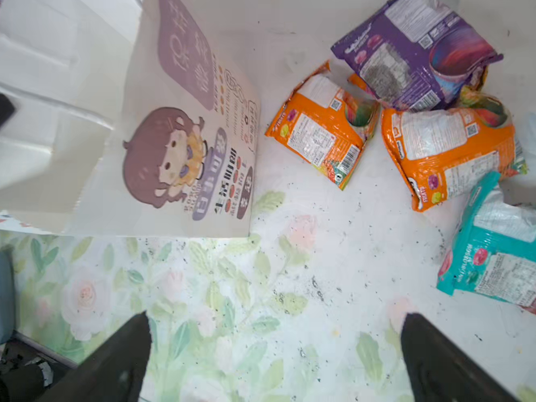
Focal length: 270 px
**Is the gripper currently to the right of the purple packet @ <415, 44>, so that it must move left? Answer yes or no.**
no

**For alignment with the teal packet @ <516, 253>, is a left correction of the hand required? Answer yes or no.**
no

**How far forward along the approach axis does the teal packet @ <516, 253> sit relative to the gripper's fingertips? Answer in a sentence.**
I'd say 0.150 metres.

**Do the fingers need to come up or go down in the wrist cam's view to aim at the purple packet @ <415, 44>? Answer in a sentence.**
That's a move up.

**How far is the purple packet @ <415, 44> in front of your fingers, counting only the direction they point? Tell me briefly.**
0.289 metres from the fingertips.

